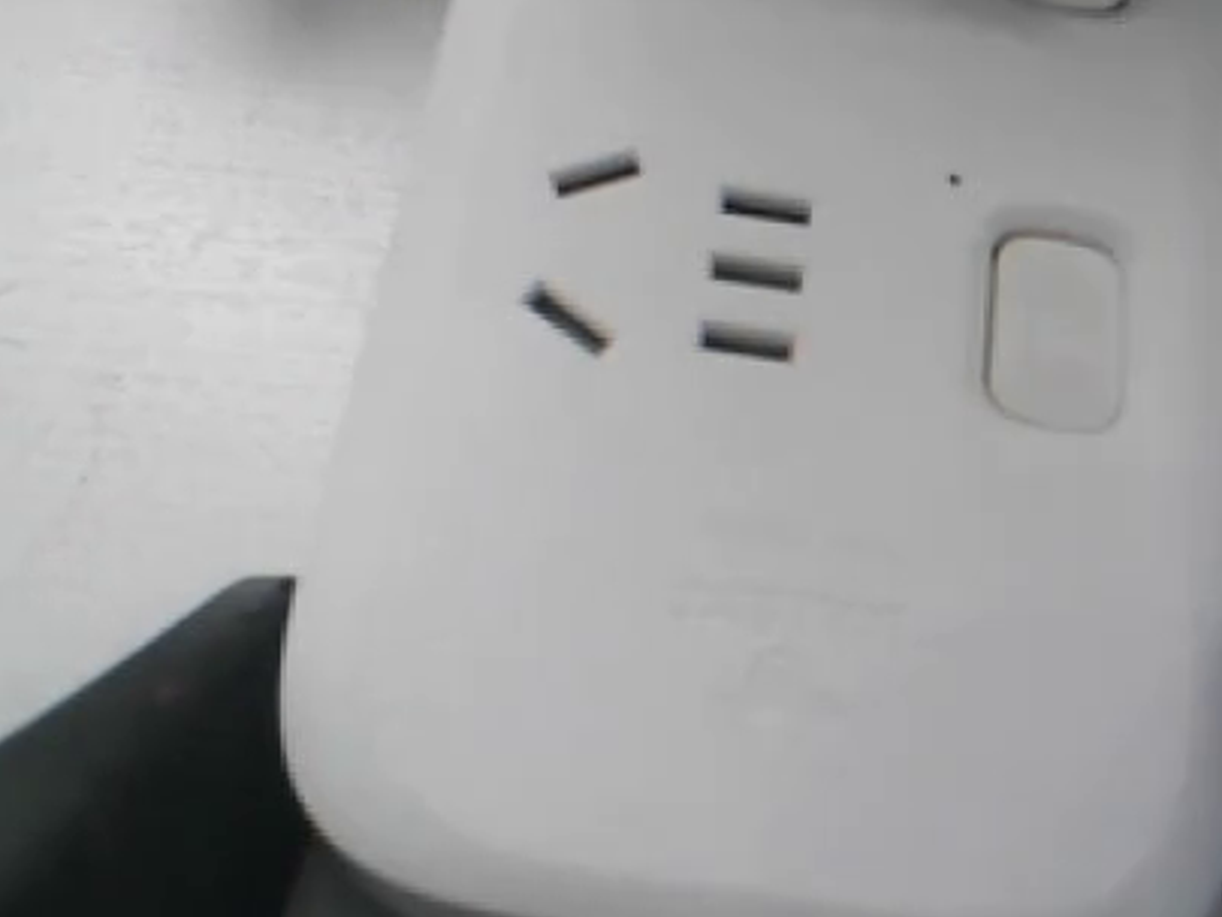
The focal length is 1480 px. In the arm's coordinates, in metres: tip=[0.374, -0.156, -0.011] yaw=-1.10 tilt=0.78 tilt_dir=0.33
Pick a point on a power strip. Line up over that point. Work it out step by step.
Power strip: at (773, 595)
Where the gripper would land: (778, 745)
Offset right in the image ≈ -0.003 m
Offset up in the image ≈ 0.008 m
Image right, in the arm's axes = (cos(yaw), sin(yaw)) = (cos(-1.10), sin(-1.10)) = (0.454, -0.891)
Image up, in the arm's axes = (-sin(yaw), cos(yaw)) = (0.891, 0.454)
Move = offset right × image right + offset up × image up = -0.003 × (0.454, -0.891) + 0.008 × (0.891, 0.454) = (0.006, 0.006) m
New position = tip + move = (0.374, -0.156) + (0.006, 0.006) = (0.380, -0.150) m
Distance to move = √(0.006² + 0.006²) = 0.008 m
Lined up before moving (within 0.02 m)? 0.008 < 0.02, so yes
